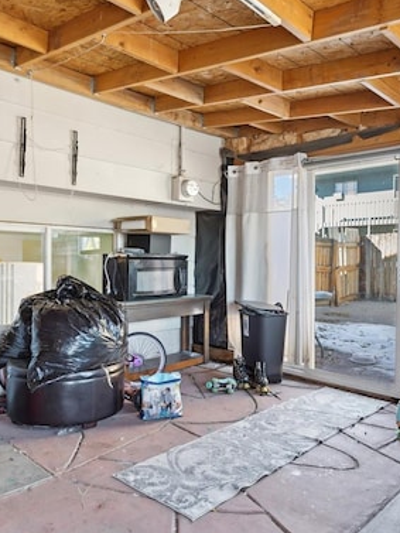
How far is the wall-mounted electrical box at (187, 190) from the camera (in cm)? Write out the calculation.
Opposite edges: (171, 188), (200, 188)
Physical span ≈ 27.0 cm
Apparent span = 200 - 171 = 29 px
Focal length ≈ 450 px
Distance = focal length · physical span / apparent span = 450 · 27.0 / 29 = 419.0 cm
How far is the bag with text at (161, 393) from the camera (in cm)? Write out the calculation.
Opposite edges: (161, 372), (161, 420)
Physical span ≈ 33.0 cm
Apparent span = 420 - 372 = 48 px
Distance = focal length · physical span / apparent span = 450 · 33.0 / 48 = 309.4 cm
